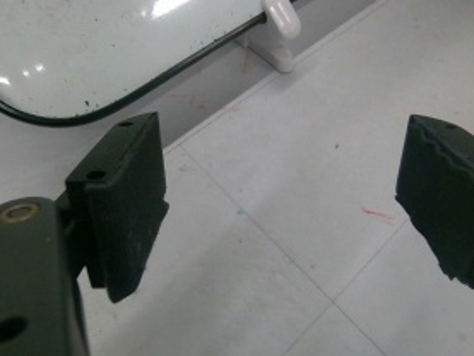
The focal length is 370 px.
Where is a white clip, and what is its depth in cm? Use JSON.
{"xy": [269, 36], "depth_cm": 17.6}
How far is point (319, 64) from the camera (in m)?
0.20
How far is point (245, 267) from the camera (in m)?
0.14
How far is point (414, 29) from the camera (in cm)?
21.4
